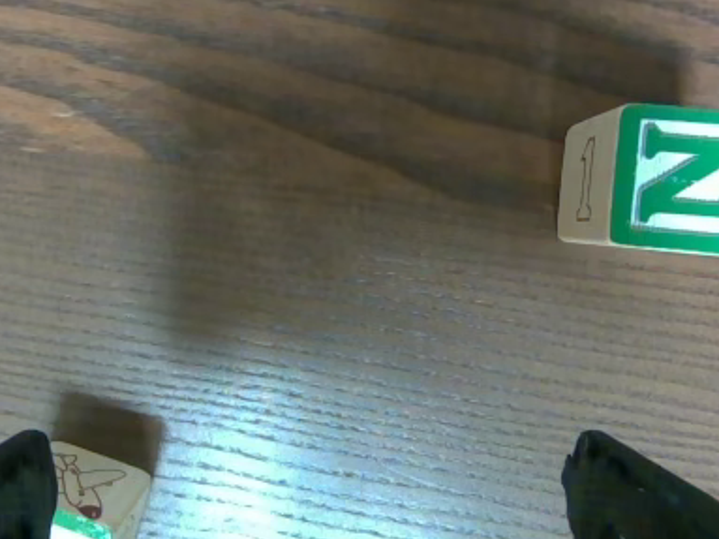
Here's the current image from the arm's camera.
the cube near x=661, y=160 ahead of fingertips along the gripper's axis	0.049 m
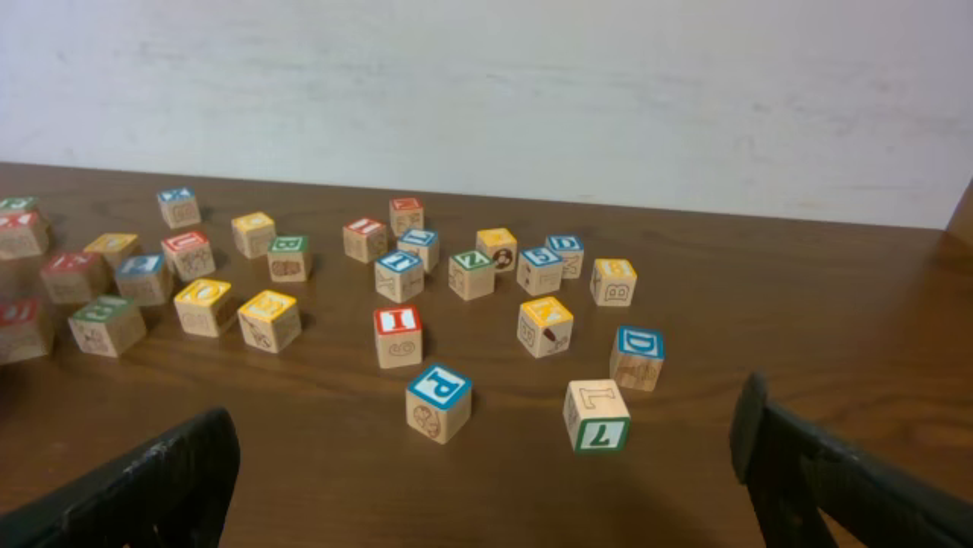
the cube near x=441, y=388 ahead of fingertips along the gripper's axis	0.166 m
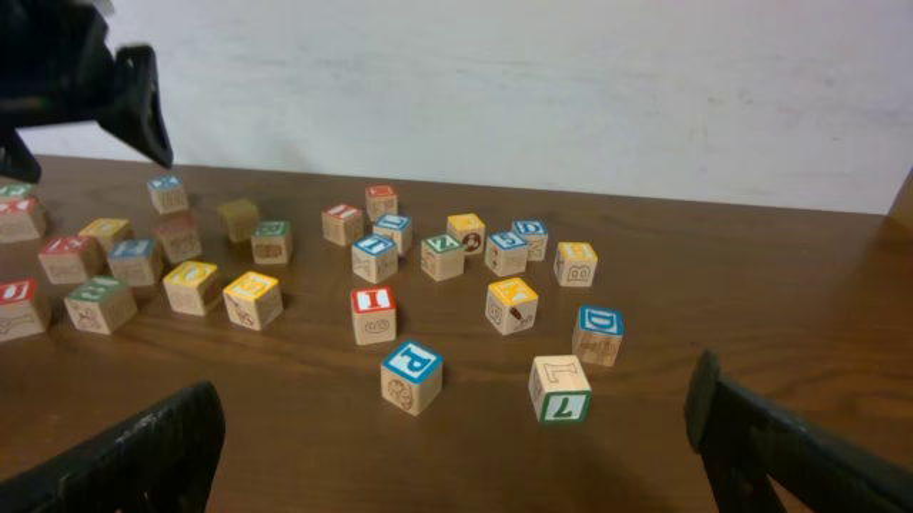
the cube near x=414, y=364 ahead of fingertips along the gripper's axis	0.166 m
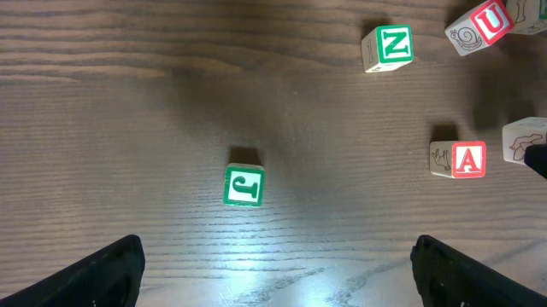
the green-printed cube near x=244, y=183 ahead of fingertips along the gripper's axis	0.109 m
